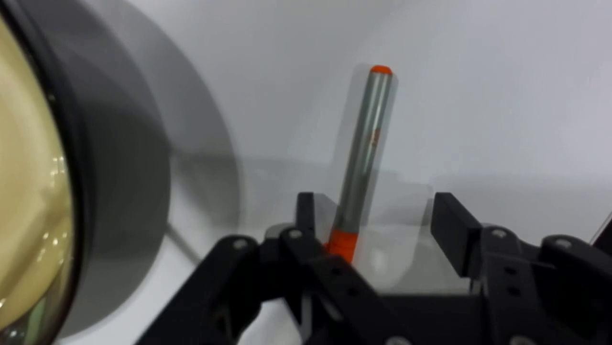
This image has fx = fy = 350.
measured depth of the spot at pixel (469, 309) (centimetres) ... 9.0
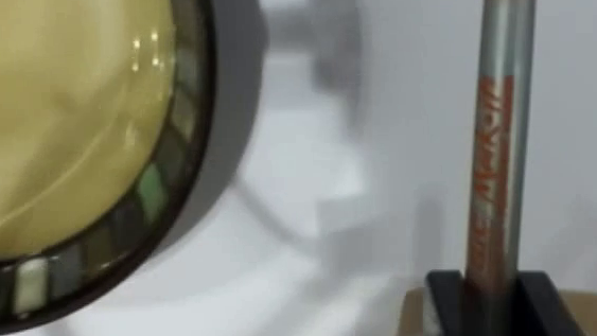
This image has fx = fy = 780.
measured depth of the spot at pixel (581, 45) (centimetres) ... 27.2
